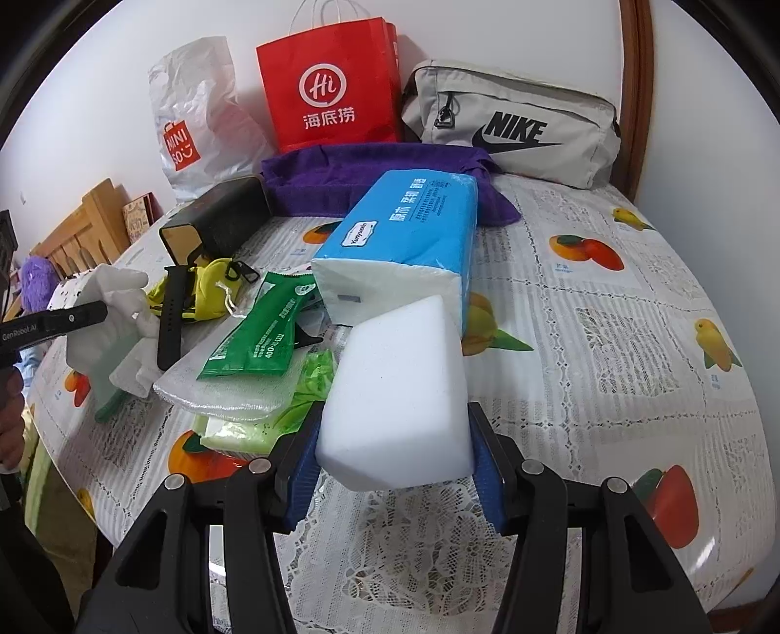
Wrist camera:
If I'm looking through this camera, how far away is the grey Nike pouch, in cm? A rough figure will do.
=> 34
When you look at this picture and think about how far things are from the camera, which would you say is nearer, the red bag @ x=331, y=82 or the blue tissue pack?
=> blue tissue pack
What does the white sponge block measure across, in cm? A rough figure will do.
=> 5
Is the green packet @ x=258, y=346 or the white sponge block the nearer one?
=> white sponge block
